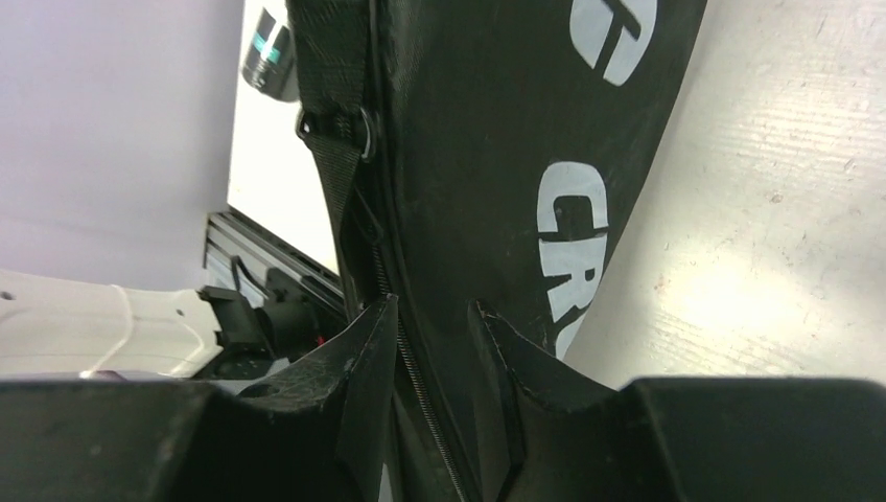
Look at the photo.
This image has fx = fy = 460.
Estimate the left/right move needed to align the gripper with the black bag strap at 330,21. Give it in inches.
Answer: 1.0in left or so.
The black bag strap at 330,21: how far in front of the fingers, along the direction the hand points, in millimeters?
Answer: That'd be 38mm.
